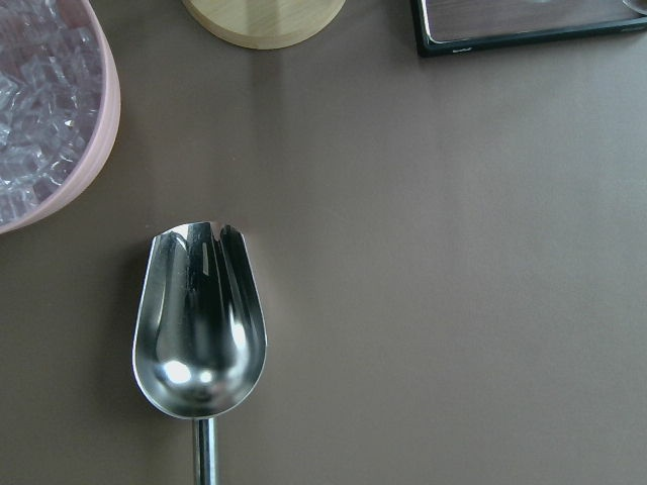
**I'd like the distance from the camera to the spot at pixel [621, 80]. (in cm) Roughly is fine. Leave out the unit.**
40

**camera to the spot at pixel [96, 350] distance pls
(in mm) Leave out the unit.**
379

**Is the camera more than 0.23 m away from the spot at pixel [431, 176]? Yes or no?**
Yes.

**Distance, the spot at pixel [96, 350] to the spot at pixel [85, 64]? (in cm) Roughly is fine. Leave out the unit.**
22

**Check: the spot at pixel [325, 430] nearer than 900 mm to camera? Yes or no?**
Yes.

